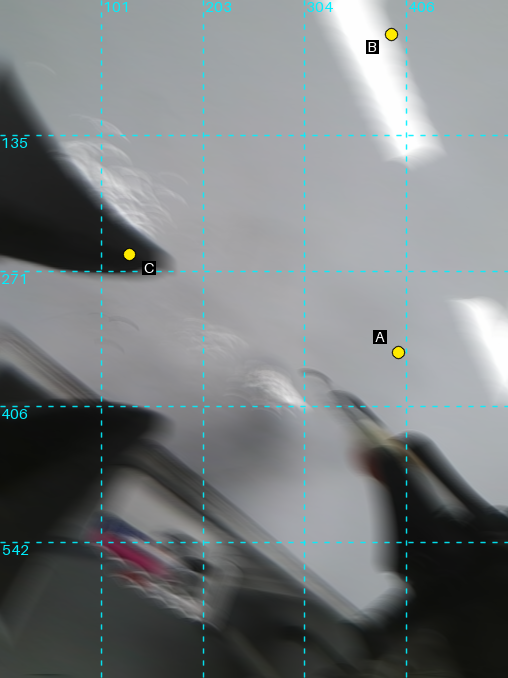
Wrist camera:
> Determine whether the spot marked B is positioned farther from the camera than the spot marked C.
Yes.
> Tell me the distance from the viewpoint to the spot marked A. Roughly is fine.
45 centimeters.
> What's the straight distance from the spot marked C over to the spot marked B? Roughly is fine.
28 centimeters.
